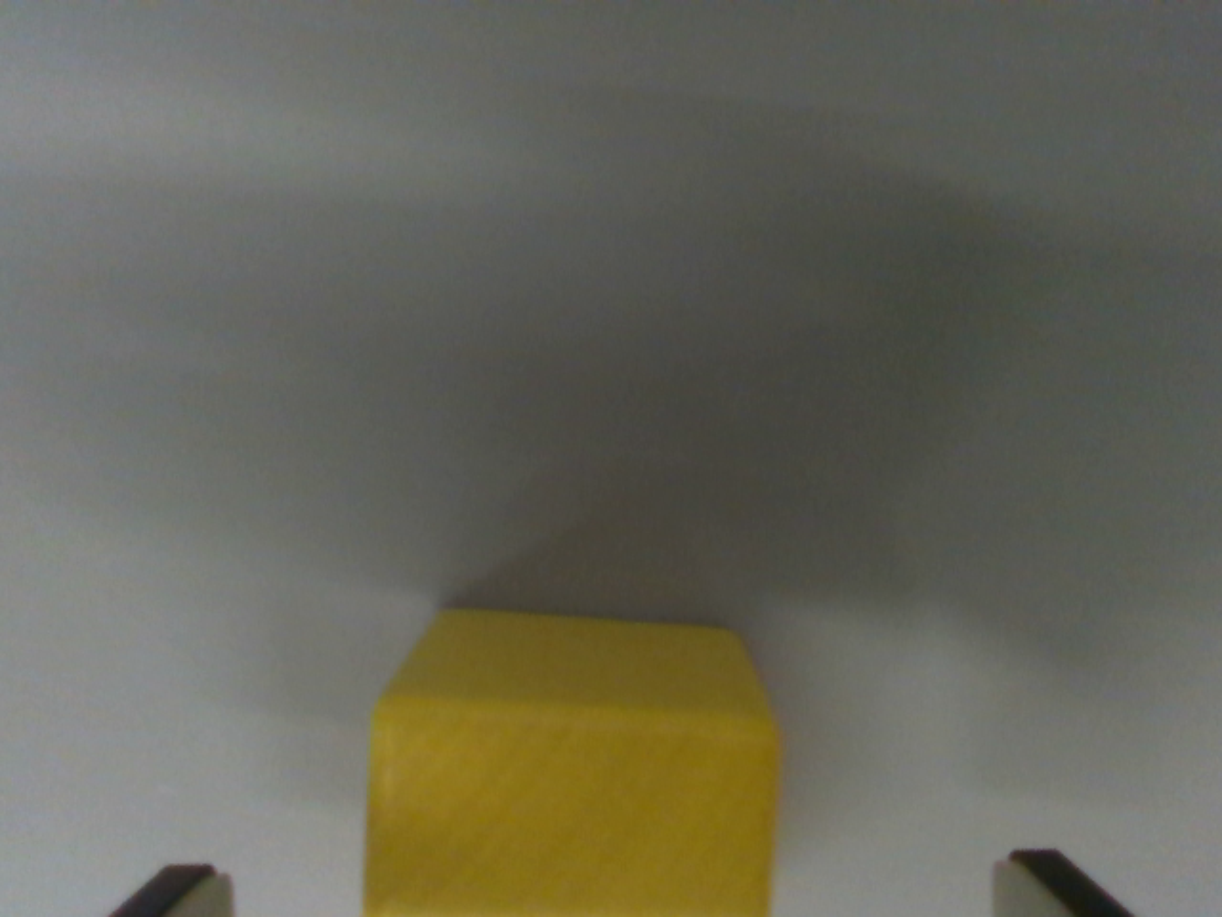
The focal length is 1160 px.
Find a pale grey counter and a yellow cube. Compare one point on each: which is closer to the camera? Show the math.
Pale grey counter: pixel (611, 268), depth ≈ 16.0 cm
Yellow cube: pixel (573, 774), depth ≈ 12.5 cm
Comparison: 12.5 < 16.0
Closer to the camera: yellow cube
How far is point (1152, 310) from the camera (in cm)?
16.1
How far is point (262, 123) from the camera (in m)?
0.16
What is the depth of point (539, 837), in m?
0.12
